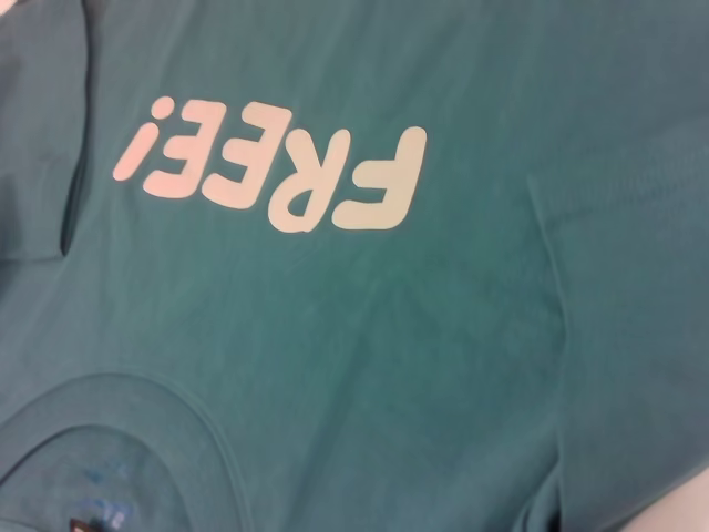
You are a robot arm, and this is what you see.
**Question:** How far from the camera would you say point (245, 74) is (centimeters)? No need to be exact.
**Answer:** 35 cm

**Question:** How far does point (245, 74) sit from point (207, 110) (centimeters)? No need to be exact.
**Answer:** 3 cm

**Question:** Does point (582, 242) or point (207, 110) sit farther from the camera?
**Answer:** Point (207, 110)

